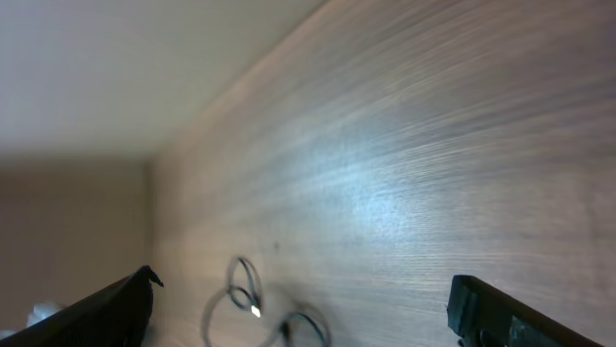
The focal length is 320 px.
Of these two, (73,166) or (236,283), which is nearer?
(236,283)

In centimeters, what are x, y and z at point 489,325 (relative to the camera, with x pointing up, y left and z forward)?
(-3.7, -4.5, 7.7)

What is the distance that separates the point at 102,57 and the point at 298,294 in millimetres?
480

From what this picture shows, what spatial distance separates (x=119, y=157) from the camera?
3.311 ft

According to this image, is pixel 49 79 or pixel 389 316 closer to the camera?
pixel 389 316

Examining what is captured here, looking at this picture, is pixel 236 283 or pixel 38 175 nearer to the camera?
pixel 236 283

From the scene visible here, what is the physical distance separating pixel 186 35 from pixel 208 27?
3.8 cm

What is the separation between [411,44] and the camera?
1.120 feet

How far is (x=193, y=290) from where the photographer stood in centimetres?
76.2

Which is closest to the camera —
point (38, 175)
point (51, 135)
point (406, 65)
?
point (406, 65)

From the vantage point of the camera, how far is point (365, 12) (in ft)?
1.266

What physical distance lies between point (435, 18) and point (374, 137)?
5.44 inches

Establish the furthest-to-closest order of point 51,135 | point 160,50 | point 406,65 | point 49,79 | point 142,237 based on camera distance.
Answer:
point 142,237 > point 51,135 > point 49,79 > point 160,50 > point 406,65

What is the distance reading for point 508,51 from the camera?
27.5 cm

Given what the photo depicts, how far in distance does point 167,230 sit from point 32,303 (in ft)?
1.231

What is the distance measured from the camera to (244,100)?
0.591m

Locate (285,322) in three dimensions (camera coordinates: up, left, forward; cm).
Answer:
(-23.6, 3.6, 50.2)

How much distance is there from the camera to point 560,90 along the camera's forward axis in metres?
0.248

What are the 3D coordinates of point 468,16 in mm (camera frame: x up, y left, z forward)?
(149, -152, 298)

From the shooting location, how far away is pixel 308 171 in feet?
1.514

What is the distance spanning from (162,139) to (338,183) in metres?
0.661

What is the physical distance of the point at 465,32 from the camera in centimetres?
30.0

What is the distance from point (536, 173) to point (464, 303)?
0.226 metres
